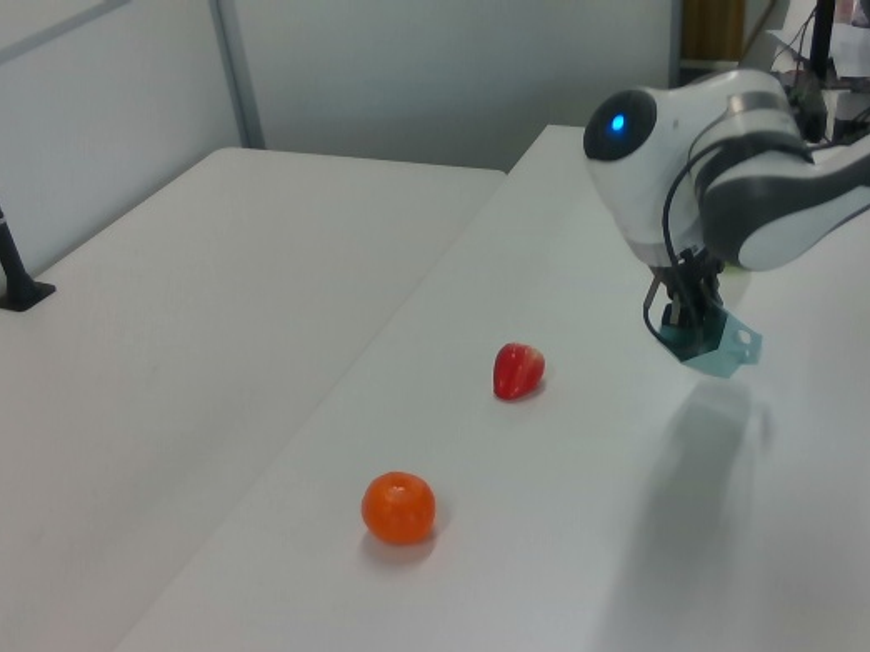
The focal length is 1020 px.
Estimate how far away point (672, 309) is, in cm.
106.2
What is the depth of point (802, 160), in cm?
82.5
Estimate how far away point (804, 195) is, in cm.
80.0
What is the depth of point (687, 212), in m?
0.926
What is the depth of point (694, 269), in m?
1.005
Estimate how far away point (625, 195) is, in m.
0.878
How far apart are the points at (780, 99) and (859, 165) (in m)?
0.108
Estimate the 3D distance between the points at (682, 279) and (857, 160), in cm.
25.4
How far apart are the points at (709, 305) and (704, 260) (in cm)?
11.4
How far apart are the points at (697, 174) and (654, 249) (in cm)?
10.7
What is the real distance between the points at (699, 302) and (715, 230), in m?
0.280
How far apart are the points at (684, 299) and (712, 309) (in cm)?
8.8
